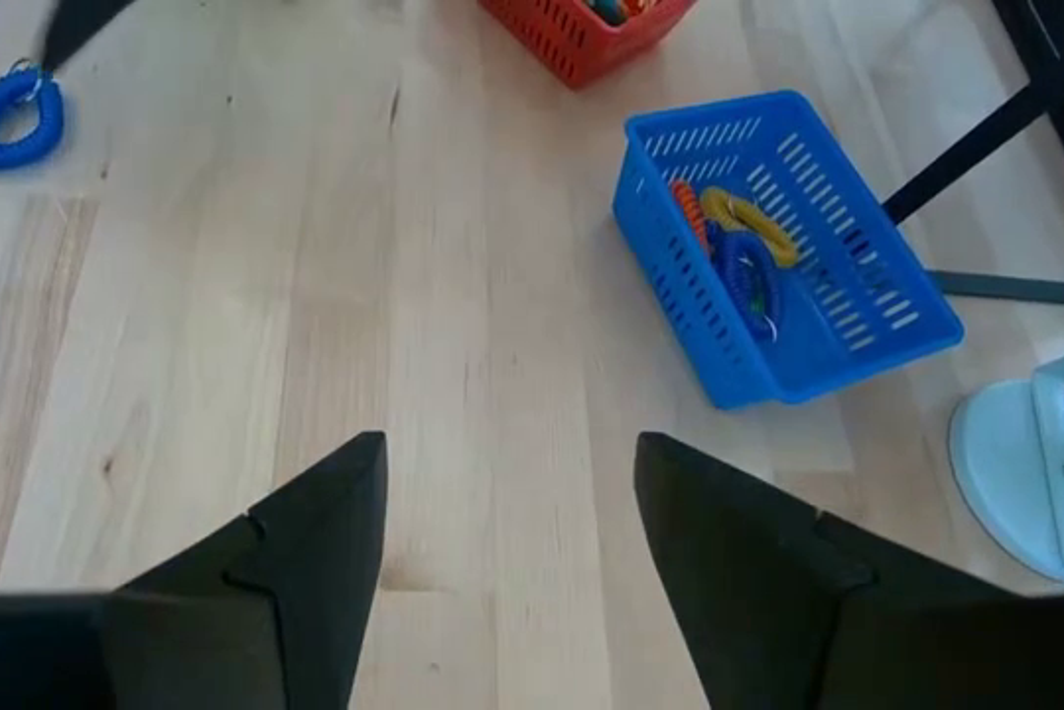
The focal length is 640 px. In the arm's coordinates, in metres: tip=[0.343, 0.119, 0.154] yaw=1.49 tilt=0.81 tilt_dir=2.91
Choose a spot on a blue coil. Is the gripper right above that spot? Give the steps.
Blue coil: at (26, 85)
Spot straight below the gripper: (420, 570)
Offset right in the image ≈ -0.203 m
Offset up in the image ≈ 0.216 m
Image right, in the arm's axes = (cos(yaw), sin(yaw)) = (cos(1.49), sin(1.49)) = (0.081, 0.997)
Image up, in the arm's axes = (-sin(yaw), cos(yaw)) = (-0.997, 0.081)
Move = offset right × image right + offset up × image up = -0.203 × (0.081, 0.997) + 0.216 × (-0.997, 0.081) = (-0.232, -0.185) m
New position = tip + move = (0.343, 0.119) + (-0.232, -0.185) = (0.111, -0.066) m
Length of the move = √((-0.232)² + (-0.185)²) = 0.297 m
Lined up (within 0.02 m)? 0.297 ≥ 0.02, so no
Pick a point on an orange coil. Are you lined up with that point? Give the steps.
Orange coil: at (684, 194)
Spot straight below the gripper: (420, 570)
Offset right in the image ≈ 0.121 m
Offset up in the image ≈ 0.175 m
Image right, in the arm's axes = (cos(yaw), sin(yaw)) = (cos(1.49), sin(1.49)) = (0.081, 0.997)
Image up, in the arm's axes = (-sin(yaw), cos(yaw)) = (-0.997, 0.081)
Move = offset right × image right + offset up × image up = 0.121 × (0.081, 0.997) + 0.175 × (-0.997, 0.081) = (-0.165, 0.135) m
New position = tip + move = (0.343, 0.119) + (-0.165, 0.135) = (0.178, 0.254) m
Length of the move = √((-0.165)² + 0.135²) = 0.213 m
Lined up (within 0.02 m)? 0.213 ≥ 0.02, so no
